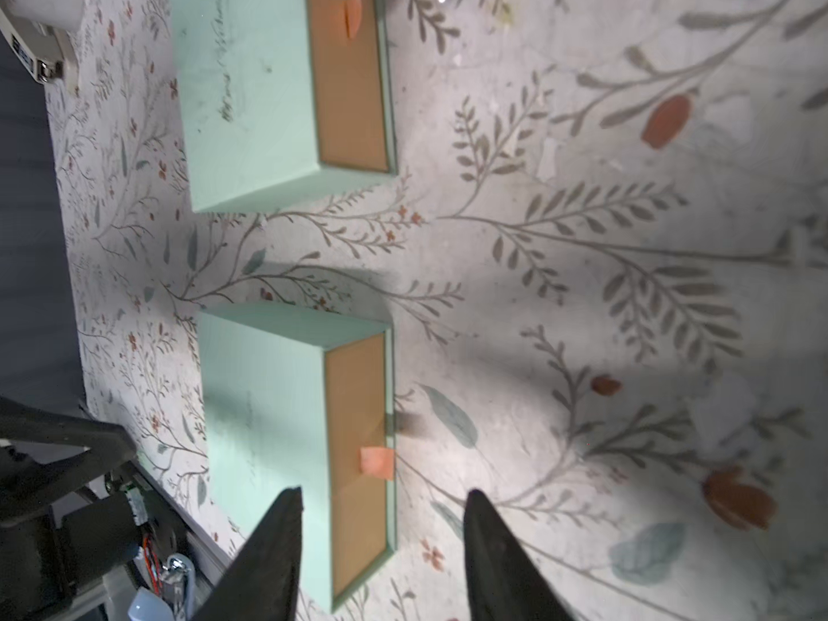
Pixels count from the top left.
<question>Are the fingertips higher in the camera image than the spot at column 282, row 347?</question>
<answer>No.</answer>
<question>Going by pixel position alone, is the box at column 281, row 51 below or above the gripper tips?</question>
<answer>The box at column 281, row 51 appears above the gripper tips in the 2D image.</answer>
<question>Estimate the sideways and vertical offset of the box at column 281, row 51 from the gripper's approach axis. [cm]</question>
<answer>Go 3.3 cm to the left and 9.7 cm up.</answer>
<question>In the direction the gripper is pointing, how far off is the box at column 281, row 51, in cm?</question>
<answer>7.2 cm along the approach axis.</answer>
